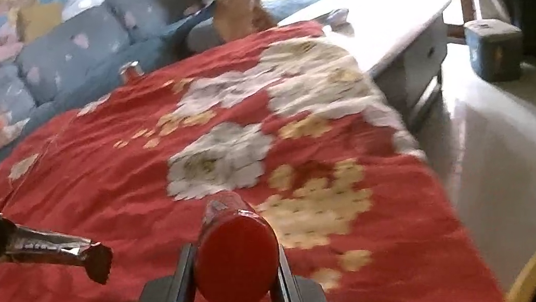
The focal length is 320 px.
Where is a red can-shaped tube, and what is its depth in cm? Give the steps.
Position in the image: (236, 268)
Opposite edges: (197, 241), (278, 268)
Size in the image = √((278 − 197)² + (268 − 241)²) = 85 px
Physical size ≈ 2.7 cm
Distance = focal length × physical size ÷ size in the image = 320 × 2.7 ÷ 85 = 10.2 cm
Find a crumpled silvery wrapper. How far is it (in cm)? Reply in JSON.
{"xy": [51, 248], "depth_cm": 13.4}
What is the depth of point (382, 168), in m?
0.211
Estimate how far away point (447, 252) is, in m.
0.147
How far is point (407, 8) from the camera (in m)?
1.000
